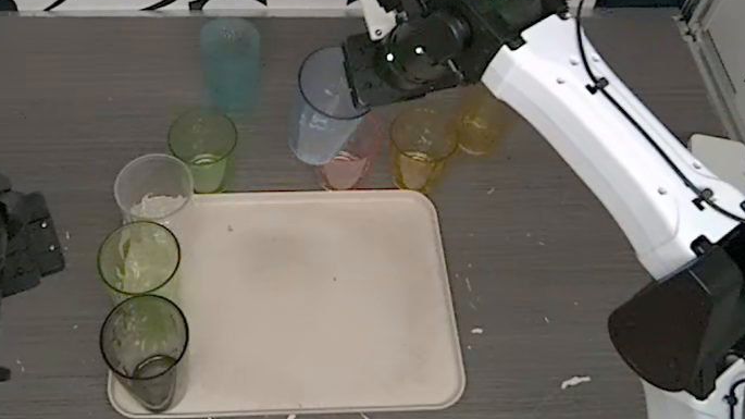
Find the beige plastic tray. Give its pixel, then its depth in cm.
(300, 305), 93.6 cm
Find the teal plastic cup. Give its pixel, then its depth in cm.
(228, 49), 108.9 cm
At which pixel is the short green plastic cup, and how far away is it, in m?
(206, 142), 1.071 m
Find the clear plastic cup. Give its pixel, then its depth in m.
(148, 185), 0.906 m
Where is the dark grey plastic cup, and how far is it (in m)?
(145, 352), 0.873 m
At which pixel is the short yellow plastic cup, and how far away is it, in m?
(418, 145), 1.059 m
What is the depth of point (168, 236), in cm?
84.4
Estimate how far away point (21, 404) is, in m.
0.886
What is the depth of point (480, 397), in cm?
87.4
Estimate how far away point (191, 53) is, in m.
1.013
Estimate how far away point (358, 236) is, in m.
1.012
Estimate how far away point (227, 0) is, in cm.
126.1
